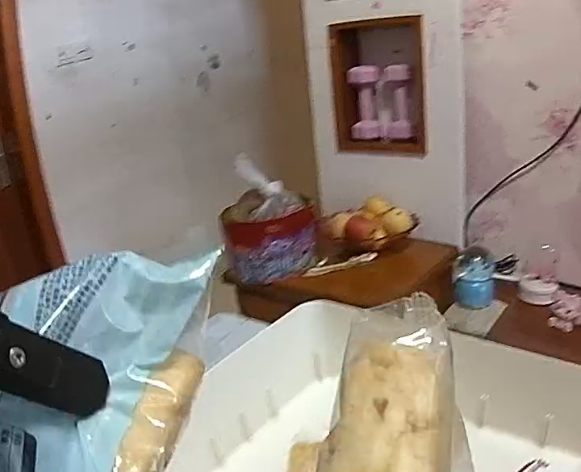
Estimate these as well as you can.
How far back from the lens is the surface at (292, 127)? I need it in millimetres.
I'd say 3003 millimetres.
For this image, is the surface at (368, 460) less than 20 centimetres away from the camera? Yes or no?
Yes
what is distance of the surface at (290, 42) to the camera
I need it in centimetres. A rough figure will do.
Roughly 283 centimetres.
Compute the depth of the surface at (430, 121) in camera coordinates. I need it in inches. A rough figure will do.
The camera is 50 inches from the surface at (430, 121).
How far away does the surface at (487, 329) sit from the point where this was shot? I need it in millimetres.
It's 1082 millimetres away.
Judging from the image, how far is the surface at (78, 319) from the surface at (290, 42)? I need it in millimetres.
Roughly 2935 millimetres.
